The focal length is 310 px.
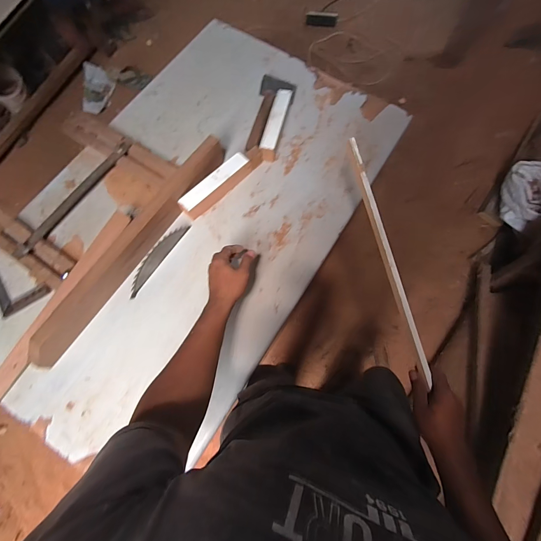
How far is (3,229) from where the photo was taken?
783mm

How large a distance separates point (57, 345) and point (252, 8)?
215.8 cm

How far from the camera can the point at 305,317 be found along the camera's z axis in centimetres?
144.9

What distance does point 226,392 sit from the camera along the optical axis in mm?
654

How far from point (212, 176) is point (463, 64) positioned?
1739 mm

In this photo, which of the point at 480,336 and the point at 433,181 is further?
the point at 433,181

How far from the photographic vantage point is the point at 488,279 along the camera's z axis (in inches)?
50.68

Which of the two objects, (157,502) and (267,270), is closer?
(157,502)

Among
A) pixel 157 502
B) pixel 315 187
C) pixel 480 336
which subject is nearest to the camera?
pixel 157 502

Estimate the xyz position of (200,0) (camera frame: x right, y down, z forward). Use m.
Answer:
(-0.444, -1.711, 1.953)

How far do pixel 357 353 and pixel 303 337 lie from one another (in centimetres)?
25.4

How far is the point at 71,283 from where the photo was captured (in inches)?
26.78

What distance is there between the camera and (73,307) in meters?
0.647

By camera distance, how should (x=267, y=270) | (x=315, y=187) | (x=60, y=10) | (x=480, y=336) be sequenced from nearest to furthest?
(x=267, y=270) → (x=315, y=187) → (x=480, y=336) → (x=60, y=10)

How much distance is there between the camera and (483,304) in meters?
1.236

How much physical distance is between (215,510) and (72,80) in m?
2.280

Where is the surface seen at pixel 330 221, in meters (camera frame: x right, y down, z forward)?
(0.158, -0.128, 0.806)

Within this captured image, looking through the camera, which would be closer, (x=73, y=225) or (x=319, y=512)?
(x=319, y=512)

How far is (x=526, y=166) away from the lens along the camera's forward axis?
1.329m

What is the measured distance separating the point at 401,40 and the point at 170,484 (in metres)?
2.301

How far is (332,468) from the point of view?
296 mm

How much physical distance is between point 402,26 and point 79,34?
1798 mm

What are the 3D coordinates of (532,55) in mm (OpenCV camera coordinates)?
(1269, -1041, 1496)
